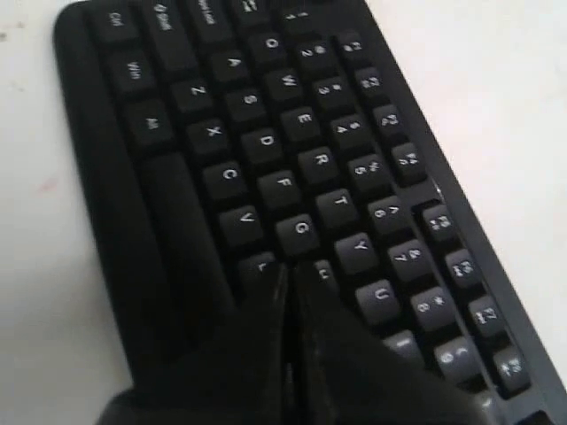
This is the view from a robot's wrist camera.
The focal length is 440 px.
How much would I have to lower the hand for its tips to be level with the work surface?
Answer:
about 5.6 cm
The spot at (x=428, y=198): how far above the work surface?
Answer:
about 1.9 cm
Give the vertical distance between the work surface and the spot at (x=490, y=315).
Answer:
about 2.4 cm
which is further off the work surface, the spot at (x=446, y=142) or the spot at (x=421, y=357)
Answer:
the spot at (x=421, y=357)
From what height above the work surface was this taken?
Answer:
about 17.8 cm
